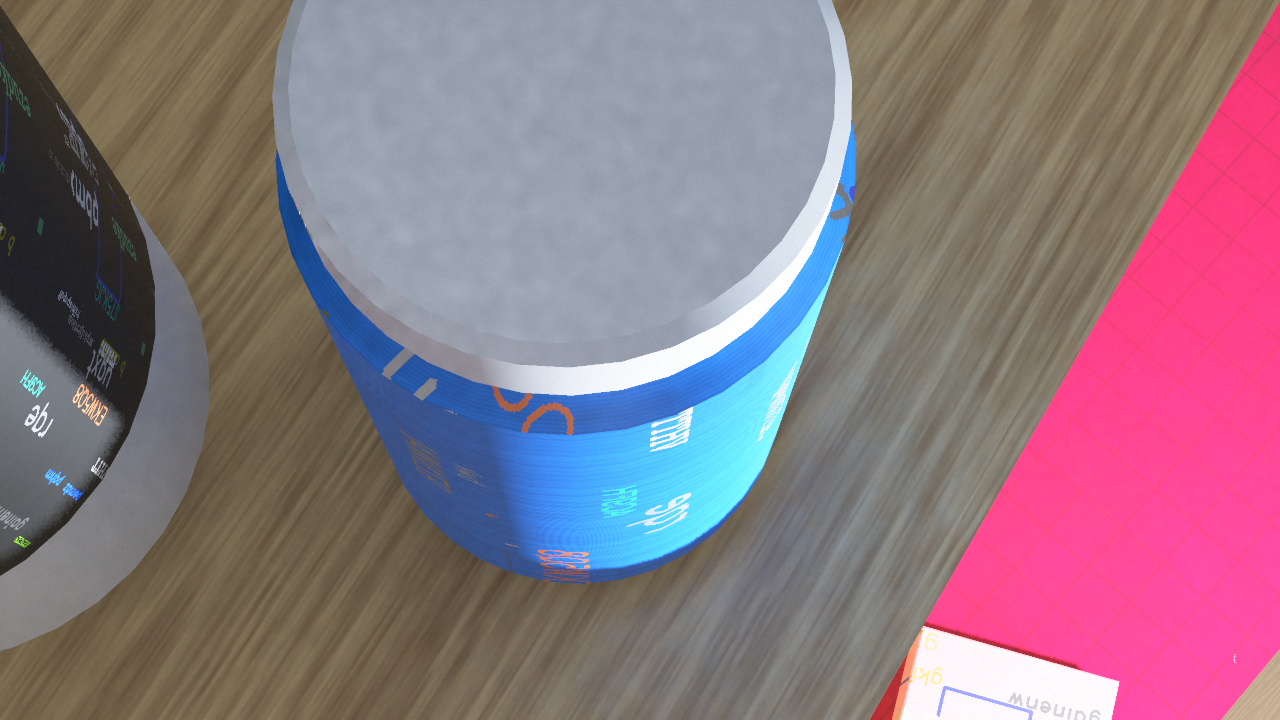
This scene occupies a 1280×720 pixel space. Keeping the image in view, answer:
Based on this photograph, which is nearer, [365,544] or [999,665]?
[365,544]

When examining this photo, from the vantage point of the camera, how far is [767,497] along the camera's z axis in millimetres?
317

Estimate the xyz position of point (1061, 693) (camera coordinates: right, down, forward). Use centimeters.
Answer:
(18.4, 14.6, 83.0)

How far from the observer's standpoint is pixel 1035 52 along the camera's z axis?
34.0 centimetres

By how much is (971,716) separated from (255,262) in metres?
0.57

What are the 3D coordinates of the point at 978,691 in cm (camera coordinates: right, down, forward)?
(14.8, 14.5, 83.0)

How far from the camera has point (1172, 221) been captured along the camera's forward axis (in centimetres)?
92.3

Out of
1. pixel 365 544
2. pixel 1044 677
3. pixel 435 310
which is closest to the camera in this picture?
pixel 435 310

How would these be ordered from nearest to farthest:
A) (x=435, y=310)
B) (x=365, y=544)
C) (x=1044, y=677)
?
(x=435, y=310), (x=365, y=544), (x=1044, y=677)

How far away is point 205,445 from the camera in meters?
0.32

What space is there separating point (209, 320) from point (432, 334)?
0.462 feet

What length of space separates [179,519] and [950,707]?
0.57 m

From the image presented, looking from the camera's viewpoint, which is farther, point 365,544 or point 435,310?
point 365,544

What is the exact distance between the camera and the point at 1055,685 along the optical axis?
32.72 inches

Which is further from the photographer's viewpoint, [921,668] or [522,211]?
[921,668]

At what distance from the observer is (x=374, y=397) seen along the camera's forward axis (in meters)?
0.23

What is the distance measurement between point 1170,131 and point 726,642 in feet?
0.40

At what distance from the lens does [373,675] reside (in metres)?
0.31

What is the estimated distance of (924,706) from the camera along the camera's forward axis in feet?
2.71

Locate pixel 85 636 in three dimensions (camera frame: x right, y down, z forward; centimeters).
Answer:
(-9.0, 4.5, 30.9)

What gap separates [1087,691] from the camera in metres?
0.83

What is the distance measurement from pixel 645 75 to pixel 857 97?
0.14 meters

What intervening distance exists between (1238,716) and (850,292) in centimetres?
139.3
